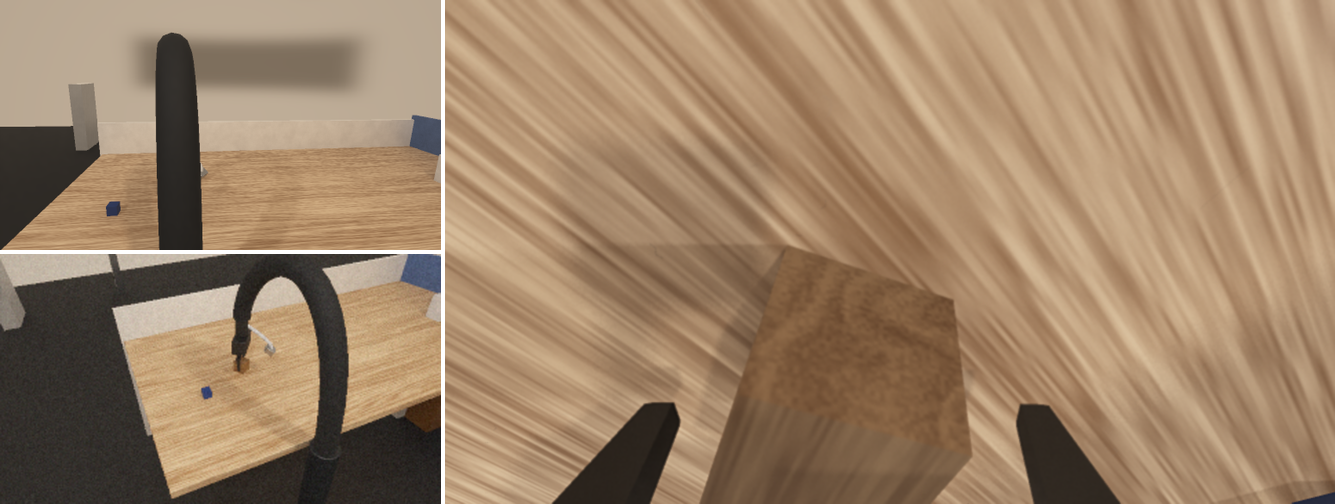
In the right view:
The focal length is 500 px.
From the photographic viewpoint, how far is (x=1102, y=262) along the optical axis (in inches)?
5.20

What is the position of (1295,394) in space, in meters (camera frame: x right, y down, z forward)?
(0.130, 0.045, 0.160)

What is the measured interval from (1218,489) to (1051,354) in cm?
10.7

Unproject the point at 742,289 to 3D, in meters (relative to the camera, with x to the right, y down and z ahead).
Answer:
(-0.041, 0.011, 0.140)

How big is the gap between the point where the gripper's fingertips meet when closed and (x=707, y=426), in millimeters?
78

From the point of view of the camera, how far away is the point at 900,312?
127 mm

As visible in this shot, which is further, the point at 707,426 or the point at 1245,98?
the point at 707,426

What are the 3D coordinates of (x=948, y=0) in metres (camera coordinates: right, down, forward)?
(0.011, -0.048, 0.097)

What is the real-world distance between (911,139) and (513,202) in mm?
100

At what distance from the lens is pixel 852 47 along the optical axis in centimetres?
10.2

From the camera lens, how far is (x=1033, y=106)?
0.354ft

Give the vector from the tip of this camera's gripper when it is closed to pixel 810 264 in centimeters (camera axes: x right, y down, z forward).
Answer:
(-1.0, -3.7, 0.2)

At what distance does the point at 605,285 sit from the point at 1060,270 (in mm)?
125

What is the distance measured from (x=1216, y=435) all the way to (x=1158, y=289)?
0.076m

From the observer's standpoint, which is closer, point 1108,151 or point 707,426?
point 1108,151

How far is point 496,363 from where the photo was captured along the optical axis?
16.1 cm

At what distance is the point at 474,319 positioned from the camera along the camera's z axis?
0.491ft

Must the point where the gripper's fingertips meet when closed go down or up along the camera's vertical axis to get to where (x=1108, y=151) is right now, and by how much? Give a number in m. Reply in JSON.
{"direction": "up", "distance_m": 0.063}

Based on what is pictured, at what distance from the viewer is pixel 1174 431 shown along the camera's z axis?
0.567ft

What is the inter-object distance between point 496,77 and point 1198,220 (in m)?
0.164

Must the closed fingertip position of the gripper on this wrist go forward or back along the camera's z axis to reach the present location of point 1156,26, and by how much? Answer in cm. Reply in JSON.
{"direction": "back", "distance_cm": 2.7}

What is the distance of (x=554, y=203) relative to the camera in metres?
0.125

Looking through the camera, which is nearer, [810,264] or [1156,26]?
[1156,26]

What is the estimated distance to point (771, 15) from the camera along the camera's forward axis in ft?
0.324

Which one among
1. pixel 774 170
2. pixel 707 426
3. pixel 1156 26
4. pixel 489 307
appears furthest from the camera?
pixel 707 426

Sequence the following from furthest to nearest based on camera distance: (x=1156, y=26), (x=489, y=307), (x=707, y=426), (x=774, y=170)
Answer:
(x=707, y=426), (x=489, y=307), (x=774, y=170), (x=1156, y=26)

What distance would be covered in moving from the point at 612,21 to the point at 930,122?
0.221 feet
